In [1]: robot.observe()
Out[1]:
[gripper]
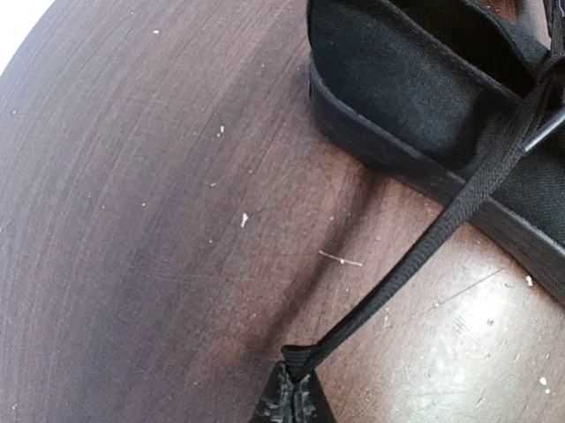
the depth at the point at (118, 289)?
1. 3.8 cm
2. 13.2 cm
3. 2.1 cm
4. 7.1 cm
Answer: 2.
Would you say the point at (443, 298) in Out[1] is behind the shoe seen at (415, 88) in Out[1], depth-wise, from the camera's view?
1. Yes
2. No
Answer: 1.
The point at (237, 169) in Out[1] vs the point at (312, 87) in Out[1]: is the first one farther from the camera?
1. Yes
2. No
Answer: 1.
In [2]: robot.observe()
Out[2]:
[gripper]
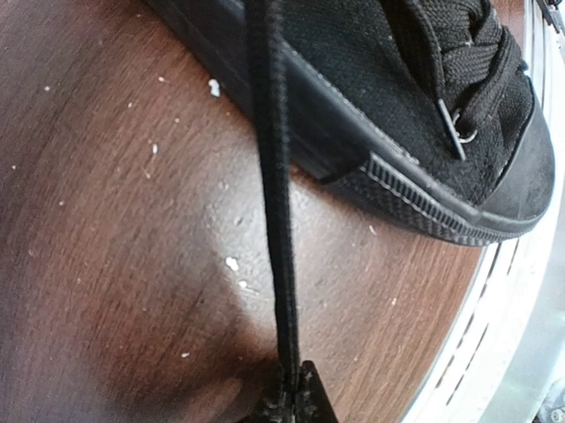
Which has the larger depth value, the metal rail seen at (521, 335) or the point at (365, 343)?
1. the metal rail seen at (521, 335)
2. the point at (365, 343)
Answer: 1.
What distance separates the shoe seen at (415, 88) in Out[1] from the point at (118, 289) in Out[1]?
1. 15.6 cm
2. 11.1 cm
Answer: 1.
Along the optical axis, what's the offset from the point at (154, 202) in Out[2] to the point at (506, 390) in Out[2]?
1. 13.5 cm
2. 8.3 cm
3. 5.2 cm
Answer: 1.
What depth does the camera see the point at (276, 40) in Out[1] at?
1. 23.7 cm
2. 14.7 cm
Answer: 2.
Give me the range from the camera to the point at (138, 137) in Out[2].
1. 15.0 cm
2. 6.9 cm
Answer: 2.
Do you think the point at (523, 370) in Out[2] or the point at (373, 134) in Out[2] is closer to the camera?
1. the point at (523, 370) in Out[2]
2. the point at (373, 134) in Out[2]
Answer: 2.
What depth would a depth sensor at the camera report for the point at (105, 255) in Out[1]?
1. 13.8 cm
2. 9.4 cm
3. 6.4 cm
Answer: 1.
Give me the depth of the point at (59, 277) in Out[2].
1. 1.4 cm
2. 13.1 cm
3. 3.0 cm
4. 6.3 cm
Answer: 4.
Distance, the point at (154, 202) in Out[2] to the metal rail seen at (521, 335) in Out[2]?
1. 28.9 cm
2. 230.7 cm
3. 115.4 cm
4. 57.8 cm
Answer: 1.
